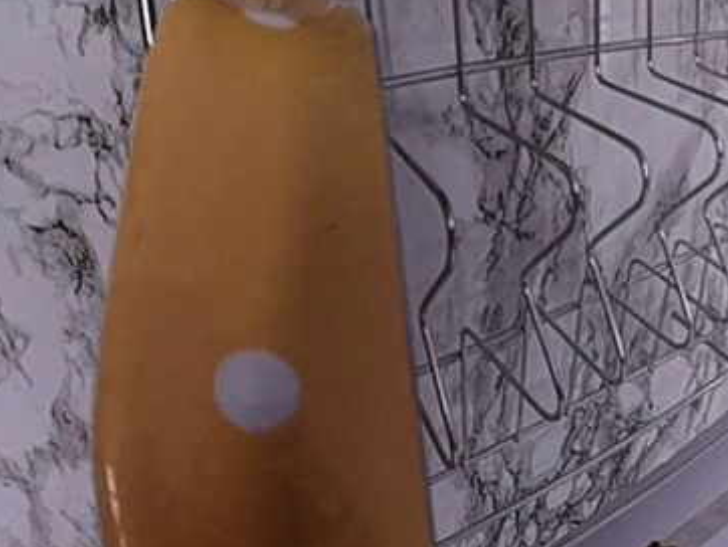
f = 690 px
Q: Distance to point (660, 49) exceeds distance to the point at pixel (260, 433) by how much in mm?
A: 228
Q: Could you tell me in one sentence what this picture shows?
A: A smooth orange-brown object with a pale spot is in front of a bent metal wire rack, with a black-veined marble pattern behind them.
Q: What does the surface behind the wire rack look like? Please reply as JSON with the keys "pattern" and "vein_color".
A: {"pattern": "marble", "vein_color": "black"}
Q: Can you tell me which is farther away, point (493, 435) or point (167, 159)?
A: point (493, 435)
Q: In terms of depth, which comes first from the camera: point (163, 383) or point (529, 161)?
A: point (163, 383)
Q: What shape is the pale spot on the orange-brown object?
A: Round, like a circle
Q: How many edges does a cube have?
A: 12 edges
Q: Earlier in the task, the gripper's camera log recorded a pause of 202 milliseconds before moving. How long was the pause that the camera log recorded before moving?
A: 202 milliseconds
